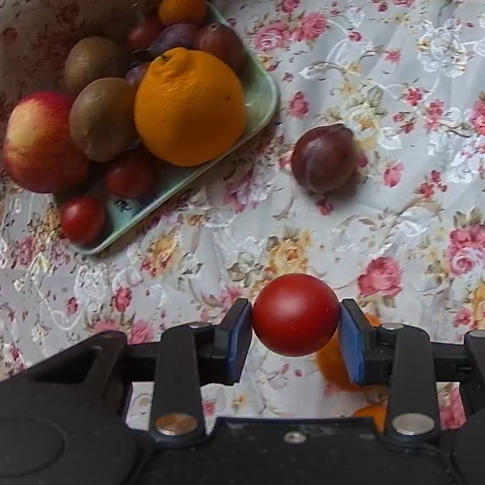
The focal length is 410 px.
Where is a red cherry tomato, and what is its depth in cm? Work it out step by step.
Pixel: (296, 309)
Edge pixels: (274, 351), (317, 278)
Size in the image = sqrt((317 - 274)**2 + (351 - 278)**2) = 85 px
Physical size ~ 2.8 cm
Depth = focal length * physical size / size in the image = 410 * 2.8 / 85 = 13.5 cm
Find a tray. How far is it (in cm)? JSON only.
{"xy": [260, 90], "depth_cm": 26.2}
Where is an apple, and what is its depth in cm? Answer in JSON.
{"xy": [41, 156], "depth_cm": 22.5}
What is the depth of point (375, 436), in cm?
5.5
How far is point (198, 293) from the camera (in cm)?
24.0
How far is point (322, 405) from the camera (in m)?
0.206
